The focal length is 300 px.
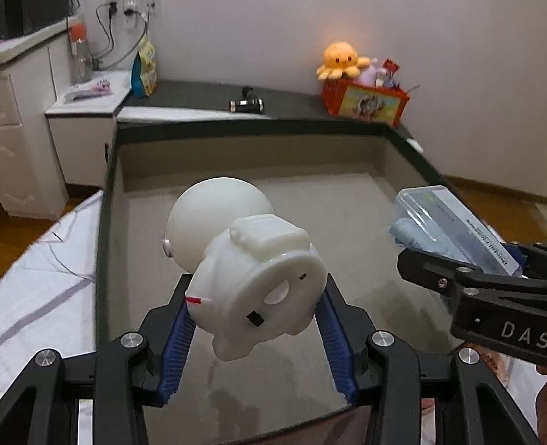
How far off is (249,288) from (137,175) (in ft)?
0.669

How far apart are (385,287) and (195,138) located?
199 millimetres

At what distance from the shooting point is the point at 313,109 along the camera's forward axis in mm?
1152

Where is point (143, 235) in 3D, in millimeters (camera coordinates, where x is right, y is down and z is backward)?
(-99, 11, -215)

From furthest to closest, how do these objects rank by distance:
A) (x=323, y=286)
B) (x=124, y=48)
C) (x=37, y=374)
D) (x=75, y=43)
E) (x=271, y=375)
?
(x=124, y=48) → (x=75, y=43) → (x=271, y=375) → (x=323, y=286) → (x=37, y=374)

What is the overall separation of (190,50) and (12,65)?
2.404 feet

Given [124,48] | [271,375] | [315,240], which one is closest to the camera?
[271,375]

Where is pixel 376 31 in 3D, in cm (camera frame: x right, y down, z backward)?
(46.4, -81.4, -106.3)

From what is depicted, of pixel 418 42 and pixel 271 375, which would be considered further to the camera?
pixel 418 42

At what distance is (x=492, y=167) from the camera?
1.655 meters

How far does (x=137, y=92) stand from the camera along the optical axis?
3.278ft

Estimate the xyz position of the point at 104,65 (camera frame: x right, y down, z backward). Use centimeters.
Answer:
(-73.5, -68.1, -104.3)

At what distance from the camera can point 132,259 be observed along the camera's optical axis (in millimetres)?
198

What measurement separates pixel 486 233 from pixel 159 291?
21.4 centimetres

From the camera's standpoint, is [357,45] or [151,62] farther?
[357,45]

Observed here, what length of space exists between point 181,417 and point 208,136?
0.708 ft

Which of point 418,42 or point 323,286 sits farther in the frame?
point 418,42

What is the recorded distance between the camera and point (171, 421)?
132 millimetres

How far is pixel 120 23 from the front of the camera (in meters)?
0.922

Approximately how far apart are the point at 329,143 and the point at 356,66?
0.915m

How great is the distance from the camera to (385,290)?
0.715 ft

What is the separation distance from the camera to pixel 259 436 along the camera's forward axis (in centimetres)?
9.7

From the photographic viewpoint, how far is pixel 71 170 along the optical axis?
101.5cm
